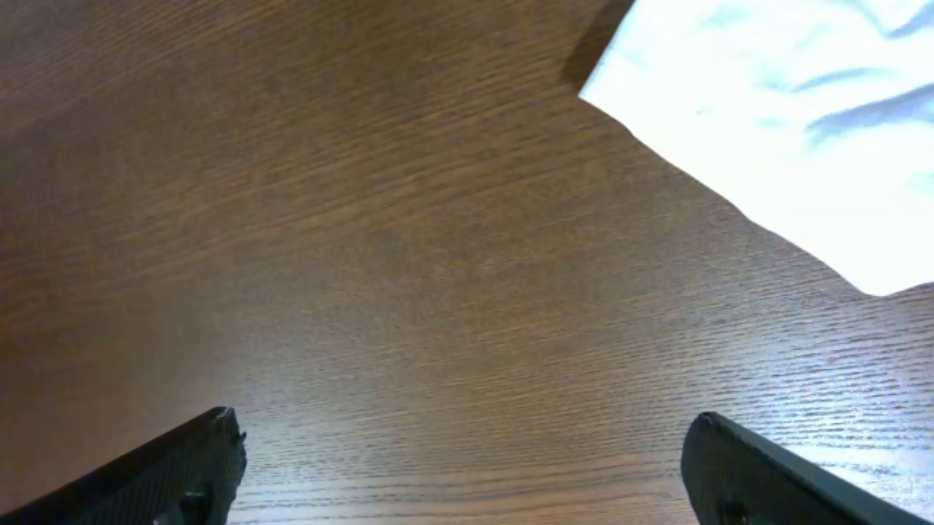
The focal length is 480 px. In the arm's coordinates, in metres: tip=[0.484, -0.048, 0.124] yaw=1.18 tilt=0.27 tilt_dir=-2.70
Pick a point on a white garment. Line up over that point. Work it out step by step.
White garment: pixel (774, 89)
Where the gripper would land: (520, 269)
Gap right in the image ≈ 0.091 m
Gap up in the image ≈ 0.076 m
Image right, in the arm's axes = (cos(yaw), sin(yaw)) = (cos(1.18), sin(1.18)) = (0.381, 0.925)
Image up, in the arm's axes = (-sin(yaw), cos(yaw)) = (-0.925, 0.381)
Move = gap right × image right + gap up × image up = 0.091 × (0.381, 0.925) + 0.076 × (-0.925, 0.381) = (-0.036, 0.113) m
New position = tip + move = (0.484, -0.048) + (-0.036, 0.113) = (0.448, 0.065) m
Distance to move = √((-0.036)² + 0.113²) = 0.119 m
Already lined up (within 0.02 m)? 0.119 ≥ 0.02, so no
